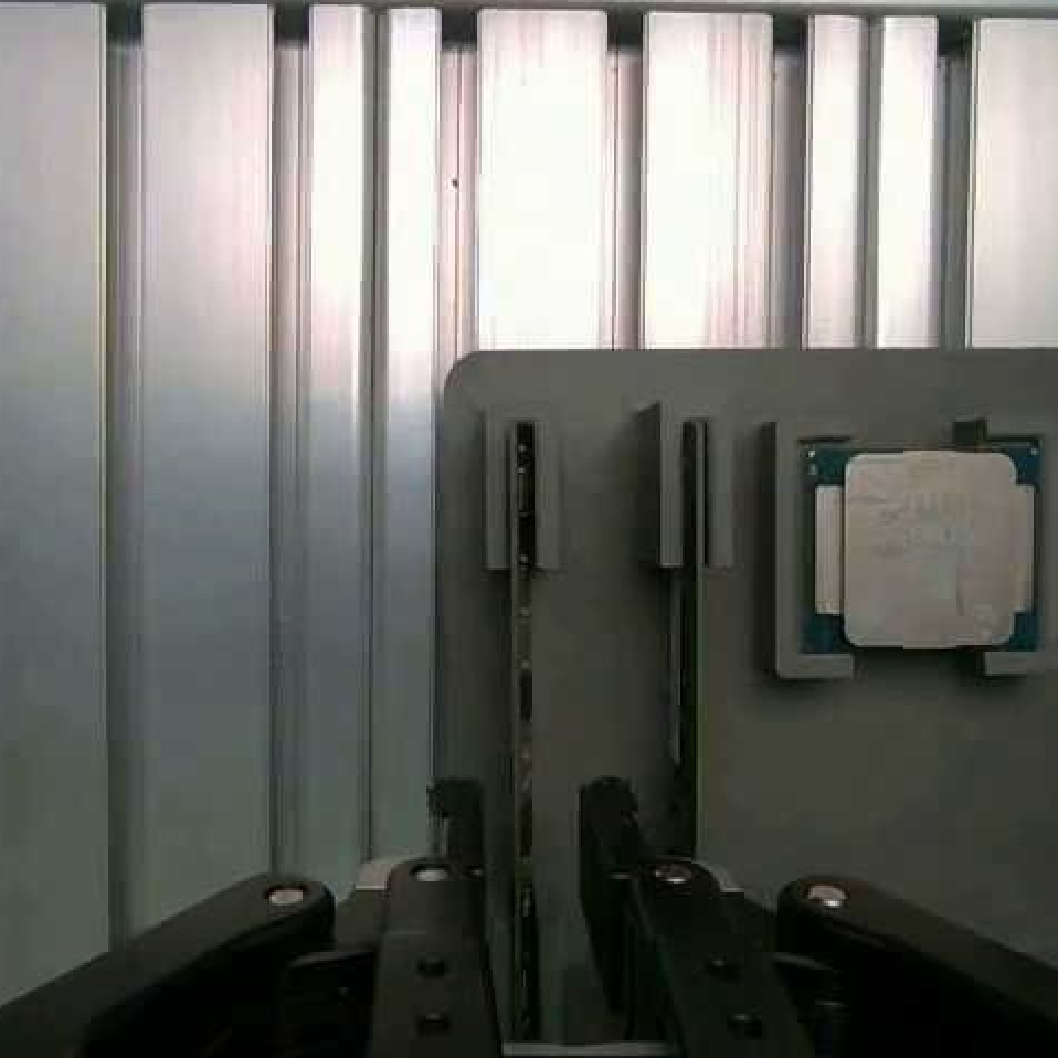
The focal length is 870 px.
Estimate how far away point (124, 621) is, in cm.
20.8
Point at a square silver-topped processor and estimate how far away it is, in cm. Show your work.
Position in the image: (937, 562)
Edges: (937, 451), (937, 648)
Span in pixels = 648 - 451 = 197 px
Actual span: about 4.3 cm
Depth = focal length * actual span / span in pixels = 870 * 4.3 / 197 = 19.0 cm
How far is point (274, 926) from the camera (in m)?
0.093
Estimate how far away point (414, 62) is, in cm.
20.6
